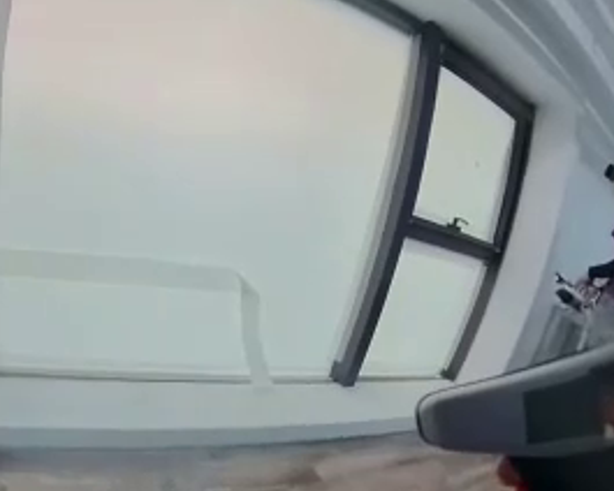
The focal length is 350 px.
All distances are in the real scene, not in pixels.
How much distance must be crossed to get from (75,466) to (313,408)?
3.140ft

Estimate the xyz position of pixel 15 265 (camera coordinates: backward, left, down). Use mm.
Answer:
(-895, 951, 23)

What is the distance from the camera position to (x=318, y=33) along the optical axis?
137.0cm

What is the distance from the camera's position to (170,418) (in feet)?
3.306

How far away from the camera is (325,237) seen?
1547mm

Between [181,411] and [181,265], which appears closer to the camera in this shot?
[181,411]

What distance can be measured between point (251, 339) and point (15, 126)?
1.206 m

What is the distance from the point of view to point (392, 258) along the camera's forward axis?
5.417ft

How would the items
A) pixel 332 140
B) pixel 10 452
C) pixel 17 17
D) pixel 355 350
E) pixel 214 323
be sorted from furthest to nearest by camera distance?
pixel 355 350 → pixel 332 140 → pixel 214 323 → pixel 17 17 → pixel 10 452

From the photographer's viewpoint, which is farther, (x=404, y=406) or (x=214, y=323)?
(x=404, y=406)

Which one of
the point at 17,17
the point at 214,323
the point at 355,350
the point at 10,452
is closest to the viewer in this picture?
the point at 10,452

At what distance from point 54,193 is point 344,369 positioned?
146.1cm

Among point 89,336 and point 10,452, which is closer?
point 10,452

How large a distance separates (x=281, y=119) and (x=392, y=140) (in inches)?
21.68

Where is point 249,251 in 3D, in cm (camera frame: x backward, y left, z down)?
(-136.5, 21.8, 1.9)

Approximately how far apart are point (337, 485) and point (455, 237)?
1353 millimetres

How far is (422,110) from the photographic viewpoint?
5.289 ft

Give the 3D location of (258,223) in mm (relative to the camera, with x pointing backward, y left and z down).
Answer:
(-1365, 180, -86)

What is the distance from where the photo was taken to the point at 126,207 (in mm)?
1084

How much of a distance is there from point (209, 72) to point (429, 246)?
1.294 metres

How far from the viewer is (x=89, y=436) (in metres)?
0.799

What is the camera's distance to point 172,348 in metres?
1.263

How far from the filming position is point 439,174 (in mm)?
1800
